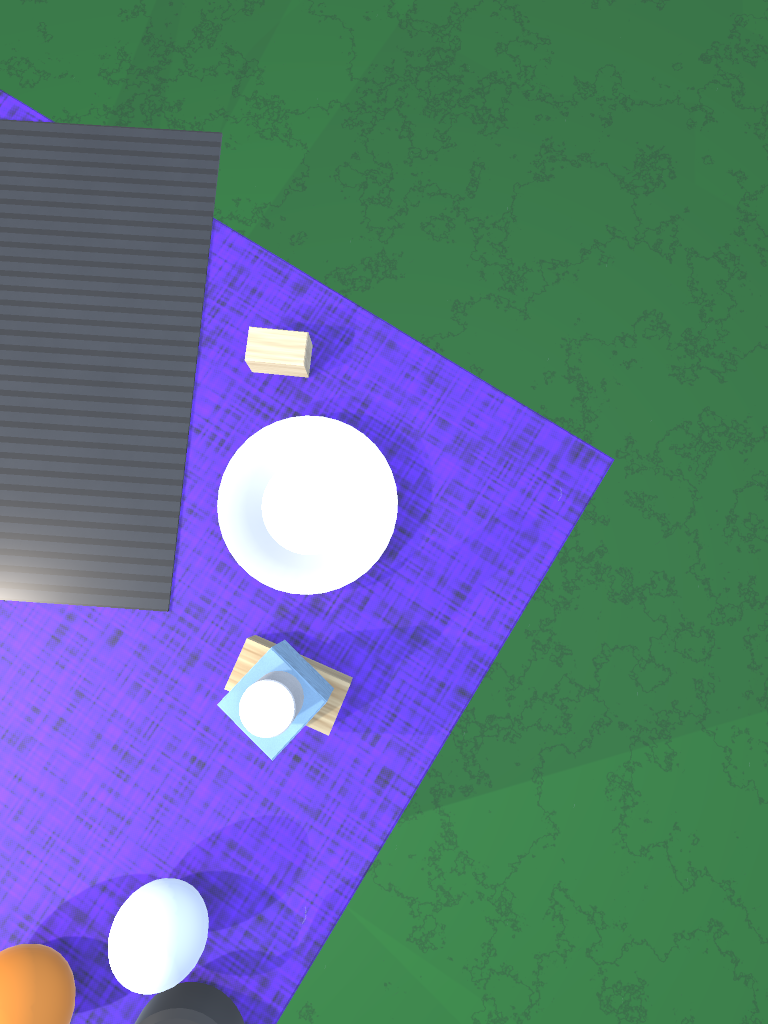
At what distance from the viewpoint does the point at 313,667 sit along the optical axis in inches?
17.27

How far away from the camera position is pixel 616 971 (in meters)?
1.215

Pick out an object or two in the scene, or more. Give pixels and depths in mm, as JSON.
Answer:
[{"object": "cylinder", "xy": [271, 704], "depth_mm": 350}, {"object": "block", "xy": [278, 351], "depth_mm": 469}]

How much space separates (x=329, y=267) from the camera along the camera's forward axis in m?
1.408

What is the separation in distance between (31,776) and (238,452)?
30.4 cm

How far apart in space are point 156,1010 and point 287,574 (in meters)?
0.320

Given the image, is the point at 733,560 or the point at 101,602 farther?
the point at 733,560

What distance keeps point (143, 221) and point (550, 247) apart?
1158 millimetres

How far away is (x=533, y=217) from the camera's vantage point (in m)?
1.421

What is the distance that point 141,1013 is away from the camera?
16.73 inches

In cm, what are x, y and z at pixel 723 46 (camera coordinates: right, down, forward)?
(86.4, -118.5, 147.4)

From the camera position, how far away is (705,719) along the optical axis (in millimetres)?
1276

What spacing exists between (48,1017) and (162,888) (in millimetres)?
101

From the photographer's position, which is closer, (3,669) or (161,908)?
(161,908)

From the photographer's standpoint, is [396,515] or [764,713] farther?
[764,713]

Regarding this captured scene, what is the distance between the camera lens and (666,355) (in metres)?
1.377

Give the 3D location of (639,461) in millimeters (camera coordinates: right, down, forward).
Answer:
(594, -117, 1346)

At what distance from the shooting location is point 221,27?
148.9 cm
